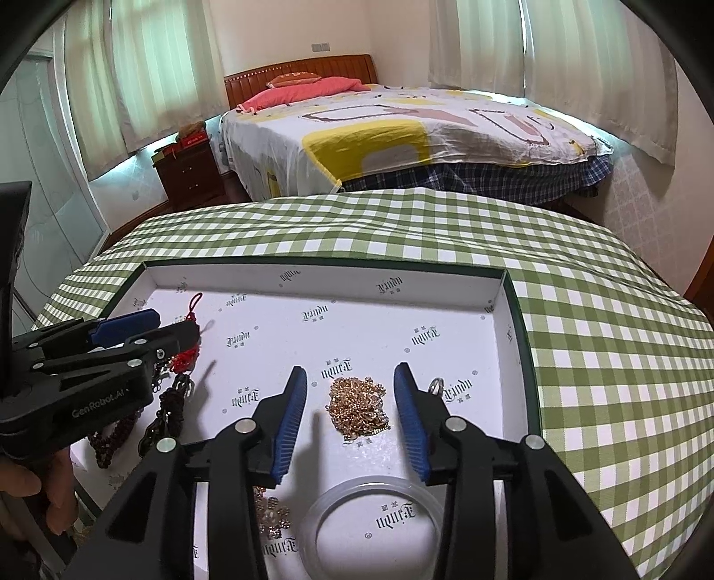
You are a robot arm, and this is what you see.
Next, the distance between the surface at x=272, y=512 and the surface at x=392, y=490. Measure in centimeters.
5.9cm
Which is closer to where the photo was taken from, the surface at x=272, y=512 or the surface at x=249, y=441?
The surface at x=249, y=441
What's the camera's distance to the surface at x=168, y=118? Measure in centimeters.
139.8cm
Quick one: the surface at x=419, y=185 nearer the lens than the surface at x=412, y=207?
Nope
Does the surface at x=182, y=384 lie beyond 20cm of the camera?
Nope
